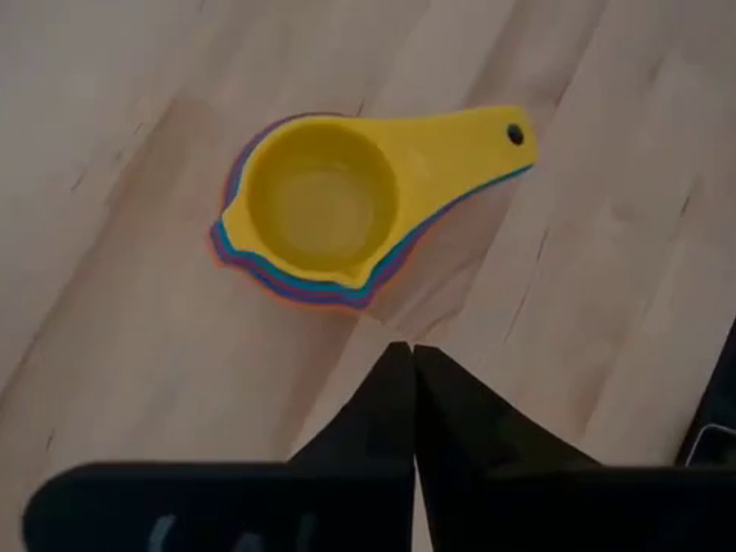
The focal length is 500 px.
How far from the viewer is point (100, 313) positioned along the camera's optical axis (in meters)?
0.247

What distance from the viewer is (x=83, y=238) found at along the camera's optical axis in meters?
0.249

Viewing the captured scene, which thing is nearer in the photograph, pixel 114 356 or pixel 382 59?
pixel 114 356

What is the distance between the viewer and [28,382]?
0.241 metres

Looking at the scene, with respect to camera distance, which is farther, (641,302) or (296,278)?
(641,302)

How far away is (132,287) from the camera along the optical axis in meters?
0.250

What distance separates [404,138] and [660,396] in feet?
0.686

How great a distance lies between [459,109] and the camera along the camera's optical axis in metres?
0.277

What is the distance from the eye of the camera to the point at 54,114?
0.252 metres

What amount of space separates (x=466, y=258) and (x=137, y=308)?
0.173 m

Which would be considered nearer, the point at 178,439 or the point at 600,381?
the point at 178,439

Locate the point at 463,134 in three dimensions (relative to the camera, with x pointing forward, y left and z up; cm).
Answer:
(21.0, -4.1, 6.0)

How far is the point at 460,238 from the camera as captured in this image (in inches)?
10.68

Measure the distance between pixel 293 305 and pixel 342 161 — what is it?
0.280ft

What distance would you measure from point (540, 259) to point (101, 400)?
24.1cm

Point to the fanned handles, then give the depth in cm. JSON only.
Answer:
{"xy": [465, 146], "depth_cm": 20.9}

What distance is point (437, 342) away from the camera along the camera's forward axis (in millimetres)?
265

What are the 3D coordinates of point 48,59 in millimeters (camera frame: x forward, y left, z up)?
(254, 164, 112)
